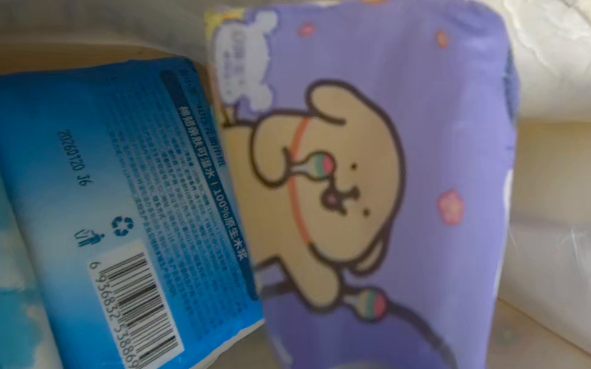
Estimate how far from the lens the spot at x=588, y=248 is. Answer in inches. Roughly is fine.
5 inches

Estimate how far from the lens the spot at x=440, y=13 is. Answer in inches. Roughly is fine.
2 inches

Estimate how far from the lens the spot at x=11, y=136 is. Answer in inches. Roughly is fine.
7 inches

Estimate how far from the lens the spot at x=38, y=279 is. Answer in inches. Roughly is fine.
7 inches

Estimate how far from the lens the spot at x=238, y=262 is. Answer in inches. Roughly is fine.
8 inches

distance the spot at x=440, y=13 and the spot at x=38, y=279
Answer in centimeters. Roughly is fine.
17 centimeters

